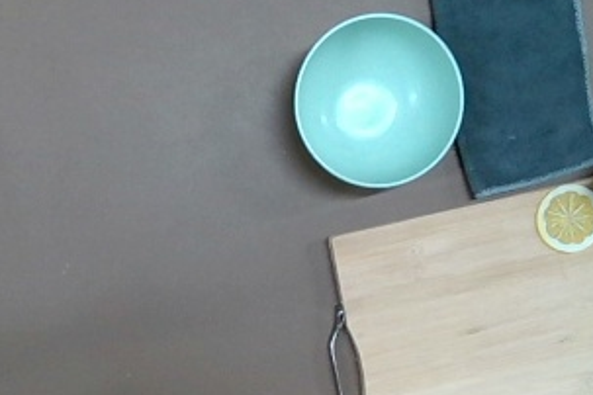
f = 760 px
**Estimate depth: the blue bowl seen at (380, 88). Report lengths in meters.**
0.625 m

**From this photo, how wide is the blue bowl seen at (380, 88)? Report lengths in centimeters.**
13.2 cm

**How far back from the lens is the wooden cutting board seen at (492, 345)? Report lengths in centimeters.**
65.6 cm

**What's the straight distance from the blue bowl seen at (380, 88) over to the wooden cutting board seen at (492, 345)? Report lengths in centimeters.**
24.0 cm

